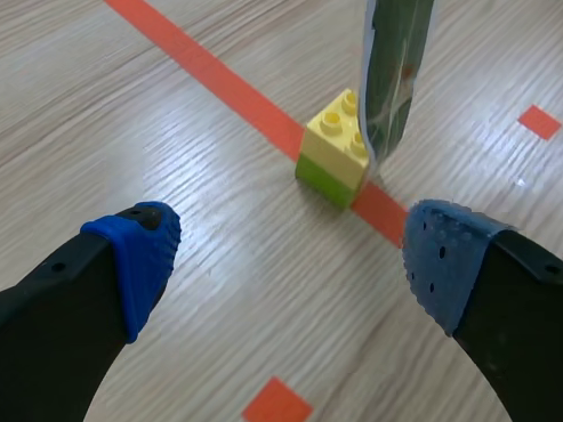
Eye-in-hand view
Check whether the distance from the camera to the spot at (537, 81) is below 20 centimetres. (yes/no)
No.
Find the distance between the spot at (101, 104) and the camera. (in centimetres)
24.0 centimetres.
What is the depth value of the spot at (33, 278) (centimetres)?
8.5 centimetres.
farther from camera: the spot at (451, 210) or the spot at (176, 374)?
The spot at (176, 374).
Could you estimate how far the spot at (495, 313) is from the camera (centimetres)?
9.9 centimetres.
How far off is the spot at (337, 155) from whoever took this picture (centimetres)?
19.9 centimetres.
